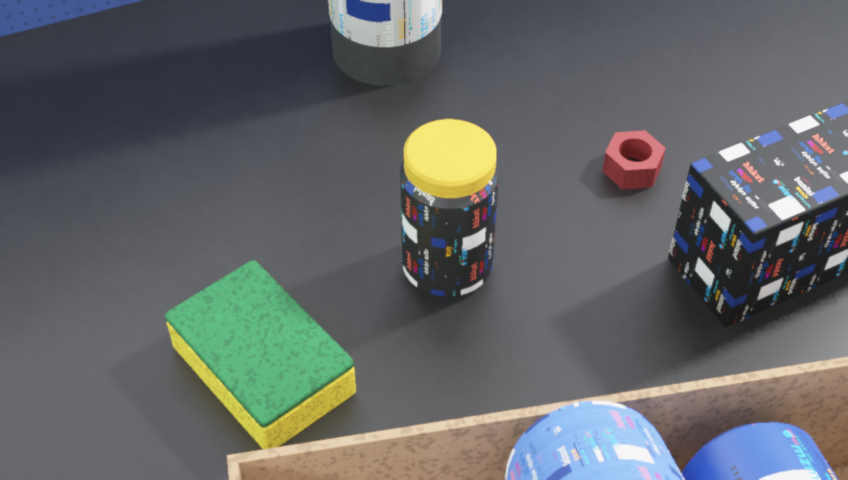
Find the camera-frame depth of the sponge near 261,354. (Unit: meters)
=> 0.750
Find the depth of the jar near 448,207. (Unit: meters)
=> 0.749
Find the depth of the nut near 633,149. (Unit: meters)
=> 0.902
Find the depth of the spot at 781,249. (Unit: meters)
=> 0.764
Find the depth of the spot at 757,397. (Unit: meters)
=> 0.651
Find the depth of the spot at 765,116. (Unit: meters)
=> 0.937
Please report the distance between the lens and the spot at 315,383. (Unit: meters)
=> 0.737
